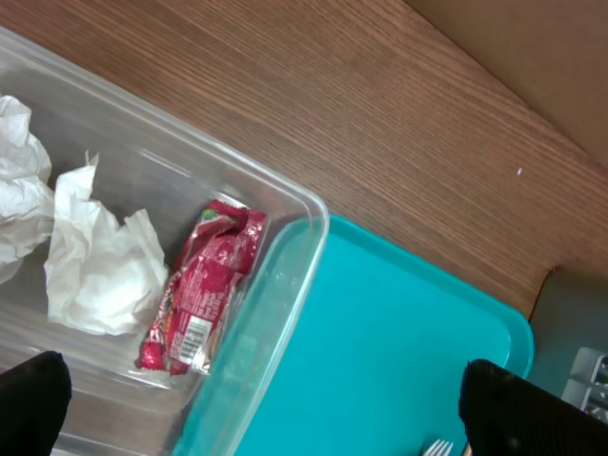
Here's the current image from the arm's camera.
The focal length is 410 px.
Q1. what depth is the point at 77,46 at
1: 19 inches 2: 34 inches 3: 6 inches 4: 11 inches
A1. 4

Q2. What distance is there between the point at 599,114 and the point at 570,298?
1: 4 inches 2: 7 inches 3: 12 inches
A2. 2

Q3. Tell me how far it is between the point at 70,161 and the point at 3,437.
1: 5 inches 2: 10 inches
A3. 2

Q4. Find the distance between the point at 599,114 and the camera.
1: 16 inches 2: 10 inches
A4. 1

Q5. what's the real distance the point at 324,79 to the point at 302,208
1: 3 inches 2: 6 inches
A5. 2

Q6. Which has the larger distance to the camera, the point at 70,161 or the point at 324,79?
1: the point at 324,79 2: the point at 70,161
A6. 1

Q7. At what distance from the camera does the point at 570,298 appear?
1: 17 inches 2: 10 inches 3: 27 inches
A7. 1

